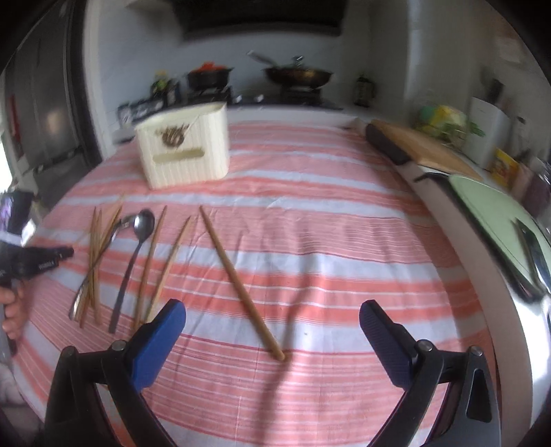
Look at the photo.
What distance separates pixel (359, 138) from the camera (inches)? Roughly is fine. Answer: 23 inches.
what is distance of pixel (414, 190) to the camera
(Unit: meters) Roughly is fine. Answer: 0.33 meters.
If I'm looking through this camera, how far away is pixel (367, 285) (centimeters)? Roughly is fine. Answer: 20 centimeters.
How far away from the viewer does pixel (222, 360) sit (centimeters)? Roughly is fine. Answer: 15 centimeters.
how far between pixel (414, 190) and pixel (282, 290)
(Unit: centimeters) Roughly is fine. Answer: 32 centimeters.
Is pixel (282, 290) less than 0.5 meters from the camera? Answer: Yes.
